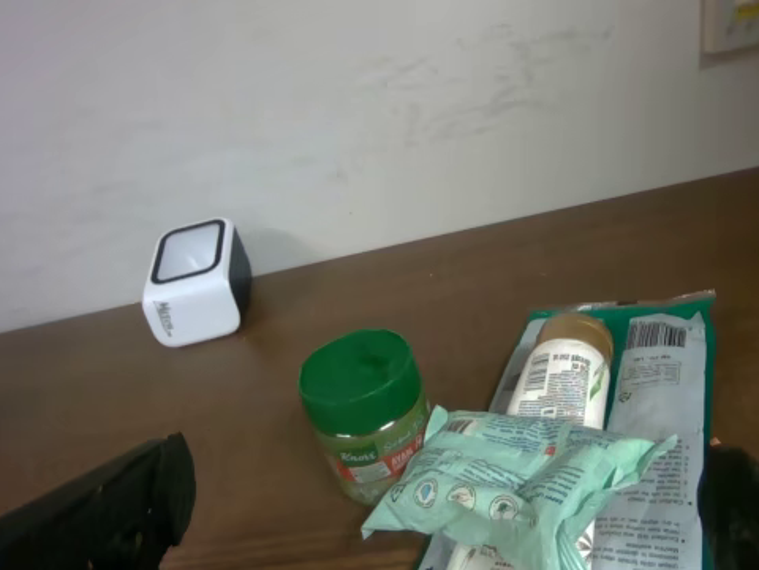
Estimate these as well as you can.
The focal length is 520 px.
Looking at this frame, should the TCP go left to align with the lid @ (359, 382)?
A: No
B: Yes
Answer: B
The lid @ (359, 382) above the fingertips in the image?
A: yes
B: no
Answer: A
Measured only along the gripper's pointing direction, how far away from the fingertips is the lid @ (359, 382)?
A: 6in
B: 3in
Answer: A
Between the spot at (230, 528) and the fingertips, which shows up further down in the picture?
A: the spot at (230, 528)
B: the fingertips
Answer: A
